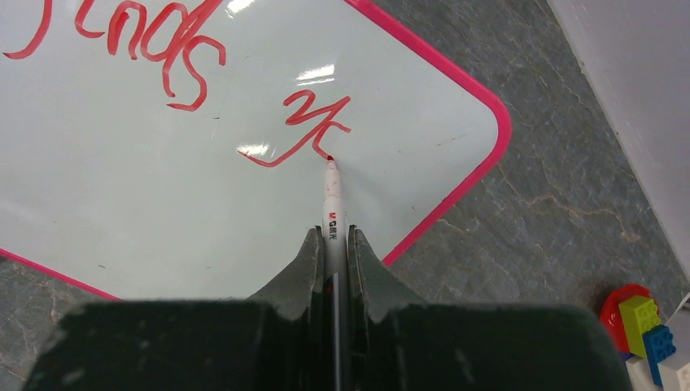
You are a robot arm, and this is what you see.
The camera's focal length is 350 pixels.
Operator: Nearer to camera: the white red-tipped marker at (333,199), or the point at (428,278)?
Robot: The white red-tipped marker at (333,199).
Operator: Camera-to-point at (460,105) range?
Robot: 167 millimetres.
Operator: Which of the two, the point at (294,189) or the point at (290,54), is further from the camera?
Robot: The point at (294,189).
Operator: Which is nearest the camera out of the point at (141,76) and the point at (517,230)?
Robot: The point at (141,76).
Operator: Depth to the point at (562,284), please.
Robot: 436 millimetres.
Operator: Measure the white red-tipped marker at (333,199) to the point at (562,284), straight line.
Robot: 417 millimetres.
